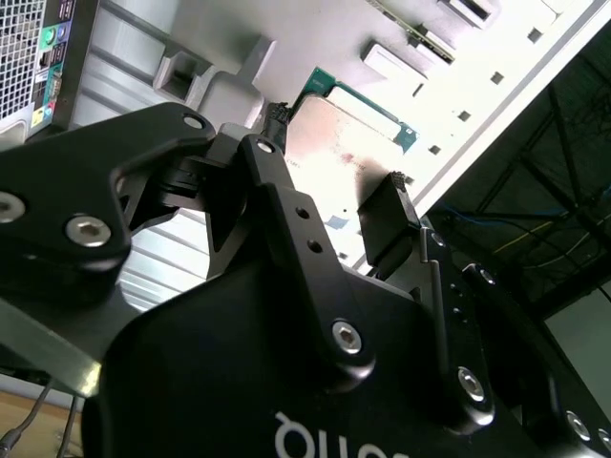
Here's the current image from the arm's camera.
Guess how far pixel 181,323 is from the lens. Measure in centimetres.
Around 6.4cm

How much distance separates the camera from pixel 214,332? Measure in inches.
Around 2.6in

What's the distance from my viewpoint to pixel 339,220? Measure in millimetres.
Around 163mm

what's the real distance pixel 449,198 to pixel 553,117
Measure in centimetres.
Around 39.8cm

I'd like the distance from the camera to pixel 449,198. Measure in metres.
Around 1.352m

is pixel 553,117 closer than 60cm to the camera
No

